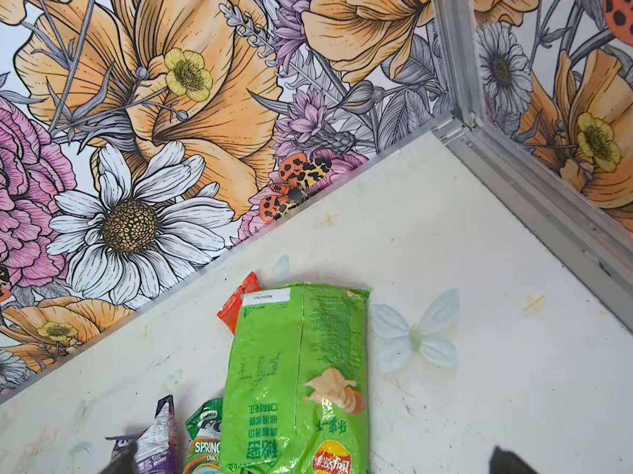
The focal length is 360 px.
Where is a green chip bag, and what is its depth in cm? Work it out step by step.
Location: (294, 407)
Edge pixels: (224, 396), (366, 396)
Span in the image = 366 - 224 = 142 px
Actual span ~ 15.7 cm
Distance from the camera = focal length * actual span / span in the image = 360 * 15.7 / 142 = 39.8 cm
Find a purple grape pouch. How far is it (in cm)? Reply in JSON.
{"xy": [156, 443], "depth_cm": 43.9}
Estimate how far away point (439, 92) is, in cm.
58.4
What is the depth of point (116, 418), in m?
0.561
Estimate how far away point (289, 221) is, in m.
0.617
